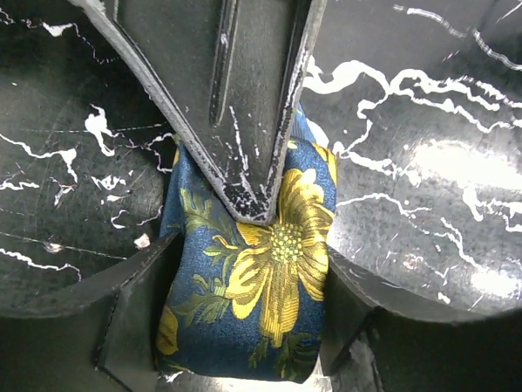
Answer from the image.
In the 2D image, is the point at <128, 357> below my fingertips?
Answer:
Yep.
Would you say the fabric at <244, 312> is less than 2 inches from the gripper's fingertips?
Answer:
Yep.
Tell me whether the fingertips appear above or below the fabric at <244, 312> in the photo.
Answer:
Above.
